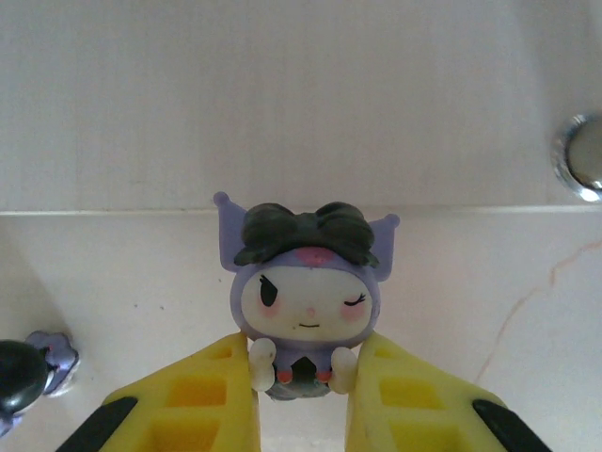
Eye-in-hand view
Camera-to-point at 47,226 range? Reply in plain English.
From the lens, the point at 47,226 is about 20 centimetres away.
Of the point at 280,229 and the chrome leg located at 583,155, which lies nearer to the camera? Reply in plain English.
Between the point at 280,229 and the chrome leg located at 583,155, the one closer to the camera is the point at 280,229.
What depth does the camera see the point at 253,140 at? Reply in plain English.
From the viewpoint of this photo, the point at 253,140 is 13 centimetres away.
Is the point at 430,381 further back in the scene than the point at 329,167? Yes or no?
No
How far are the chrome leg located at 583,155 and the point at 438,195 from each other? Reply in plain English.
In the real scene, the chrome leg located at 583,155 and the point at 438,195 are separated by 5 centimetres, point to point.
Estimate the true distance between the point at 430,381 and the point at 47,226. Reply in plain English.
distance from the point at 430,381 to the point at 47,226 is roughly 21 centimetres
